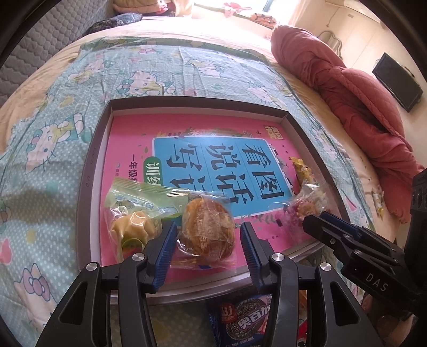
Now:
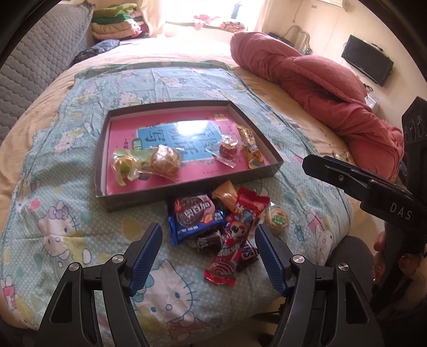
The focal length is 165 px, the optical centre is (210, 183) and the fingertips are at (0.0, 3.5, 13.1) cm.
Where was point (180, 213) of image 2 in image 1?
[232, 324]
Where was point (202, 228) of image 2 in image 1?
[258, 338]
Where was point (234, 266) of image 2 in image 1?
out of view
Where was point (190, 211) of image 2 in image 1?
[246, 320]
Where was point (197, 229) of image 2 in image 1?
[253, 340]
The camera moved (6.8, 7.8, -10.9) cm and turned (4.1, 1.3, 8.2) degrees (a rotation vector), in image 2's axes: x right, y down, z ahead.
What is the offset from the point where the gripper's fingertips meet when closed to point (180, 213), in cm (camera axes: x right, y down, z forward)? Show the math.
In image 1: (232, 324)
Lens distortion: too large to triangulate
Depth ≈ 19.5 cm
Right of the camera ≈ -3.6 cm
Down from the camera ≈ 3.7 cm
Offset = (right, down, depth) − fingertips = (-3.6, 3.7, 19.5) − (0.0, 3.5, 13.1) = (-3.6, 0.2, 6.4) cm
Between the fingers? no
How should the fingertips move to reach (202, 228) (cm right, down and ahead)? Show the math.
In image 1: (258, 338)
Lens distortion: too large to triangulate
Depth ≈ 18.8 cm
Right of the camera ≈ -0.9 cm
Down from the camera ≈ 5.3 cm
Offset = (right, down, depth) − fingertips = (-0.9, 5.3, 18.8) − (0.0, 3.5, 13.1) = (-0.9, 1.8, 5.7) cm
Between the fingers? no
